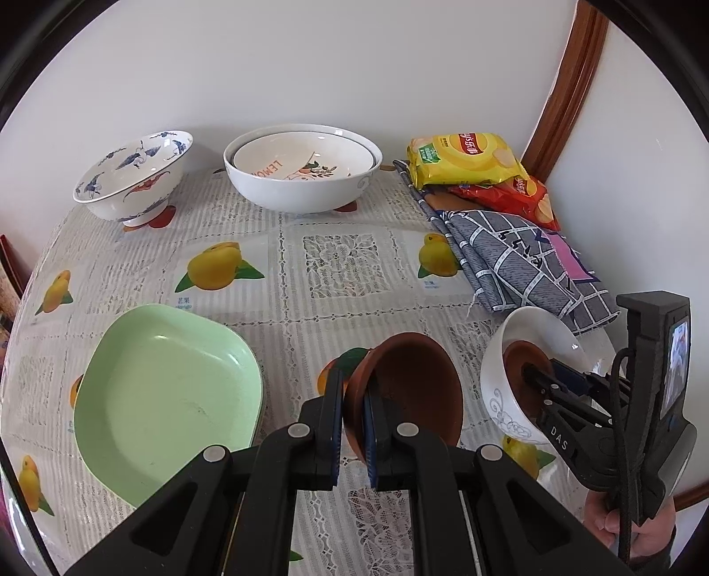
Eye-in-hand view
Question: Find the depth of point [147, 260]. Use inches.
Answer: 9.4

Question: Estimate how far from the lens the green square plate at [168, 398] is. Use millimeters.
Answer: 161

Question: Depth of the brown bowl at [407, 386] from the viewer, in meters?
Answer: 0.131

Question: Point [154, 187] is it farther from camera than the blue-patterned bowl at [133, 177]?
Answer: no

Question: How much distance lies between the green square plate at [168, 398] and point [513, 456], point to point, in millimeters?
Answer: 289

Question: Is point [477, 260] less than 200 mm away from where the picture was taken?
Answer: no

